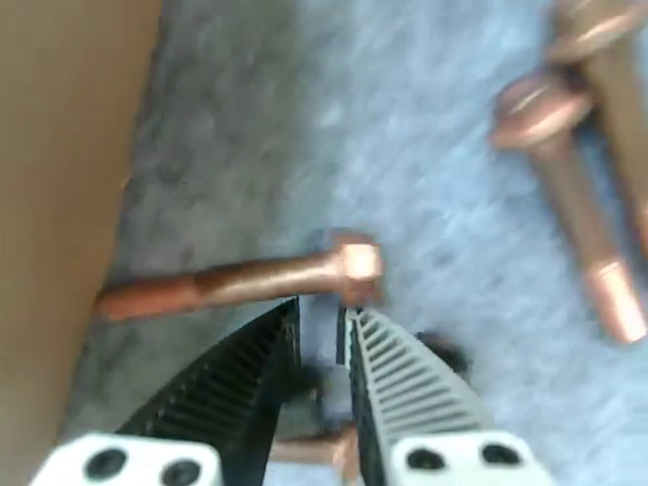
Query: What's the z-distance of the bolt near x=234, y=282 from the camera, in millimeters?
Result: 112 mm
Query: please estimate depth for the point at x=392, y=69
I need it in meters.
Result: 0.092 m
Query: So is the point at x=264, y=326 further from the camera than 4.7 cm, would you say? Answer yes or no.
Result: Yes
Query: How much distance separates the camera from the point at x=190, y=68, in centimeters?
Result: 9.2 cm
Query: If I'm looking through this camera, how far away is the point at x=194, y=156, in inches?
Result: 3.9 in
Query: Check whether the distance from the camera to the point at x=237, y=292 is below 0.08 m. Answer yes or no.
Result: No
